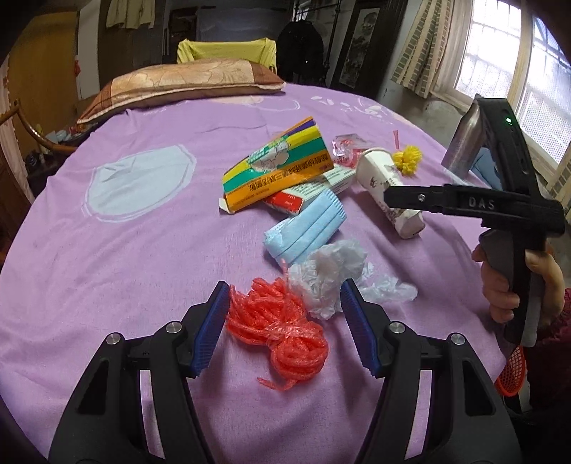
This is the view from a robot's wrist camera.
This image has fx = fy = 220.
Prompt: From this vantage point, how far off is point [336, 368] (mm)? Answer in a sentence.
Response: From the lens, point [336, 368] is about 113 mm away.

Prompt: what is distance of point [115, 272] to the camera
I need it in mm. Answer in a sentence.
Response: Looking through the camera, point [115, 272] is about 137 mm away.

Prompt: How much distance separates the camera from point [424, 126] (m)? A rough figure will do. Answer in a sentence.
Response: The camera sees point [424, 126] at a depth of 1.26 m.

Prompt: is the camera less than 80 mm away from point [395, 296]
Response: no

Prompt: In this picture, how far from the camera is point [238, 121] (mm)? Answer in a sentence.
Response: Point [238, 121] has a depth from the camera of 377 mm.

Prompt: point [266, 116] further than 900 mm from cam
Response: no

